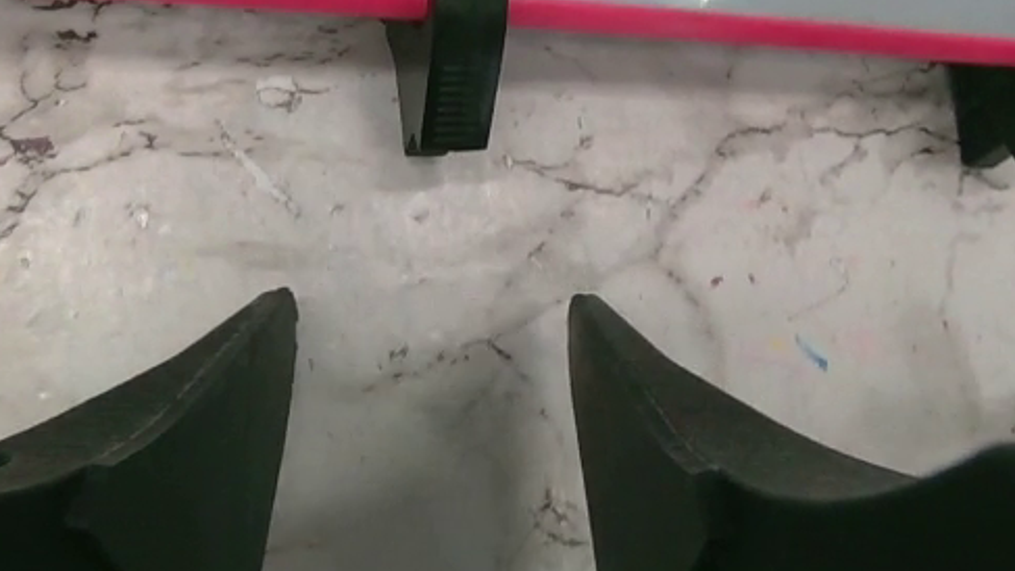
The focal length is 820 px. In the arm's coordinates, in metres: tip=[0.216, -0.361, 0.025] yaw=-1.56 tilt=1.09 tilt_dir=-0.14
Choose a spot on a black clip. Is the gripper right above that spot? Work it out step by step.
Black clip: at (449, 55)
Where the gripper would land: (415, 318)
Error right in the picture ~ -0.002 m
Error up in the picture ~ 0.042 m
Picture right, in the arm's axes = (cos(yaw), sin(yaw)) = (cos(-1.56), sin(-1.56)) = (0.011, -1.000)
Picture up, in the arm's axes = (-sin(yaw), cos(yaw)) = (1.000, 0.011)
Move = error right * picture right + error up * picture up = -0.002 * (0.011, -1.000) + 0.042 * (1.000, 0.011) = (0.042, 0.002) m
Target = tip + move = (0.216, -0.361) + (0.042, 0.002) = (0.258, -0.359) m
Length of the move = sqrt(0.042**2 + 0.002**2) = 0.042 m
Lined up (within 0.02 m)? 0.042 >= 0.02, so no
